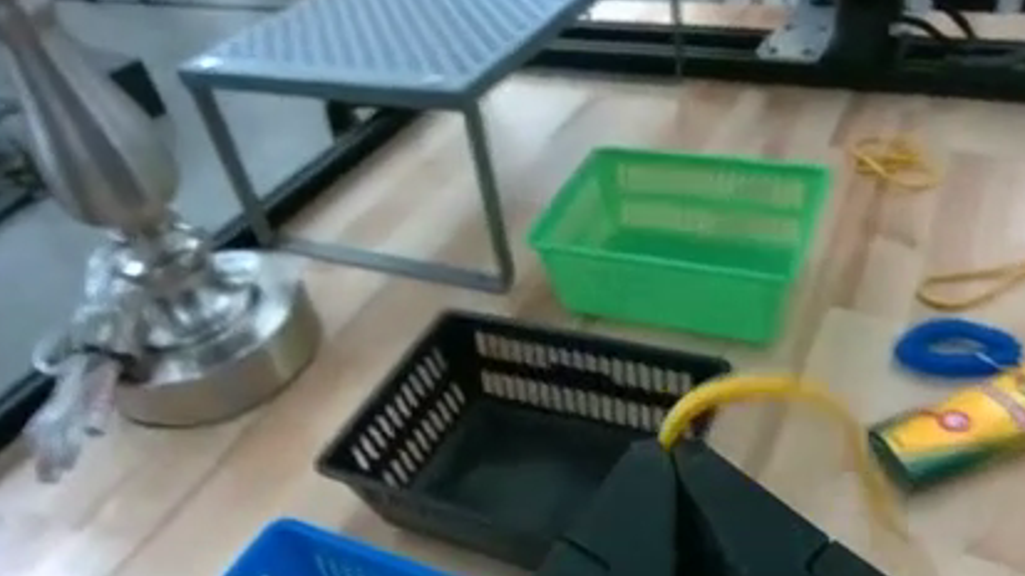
Determine whether the green tray at <671, 237> is wider than 9 cm. -> Yes.
Do you think the black tray at <477, 450> or the green tray at <671, 237> is closer to the camera? -> black tray
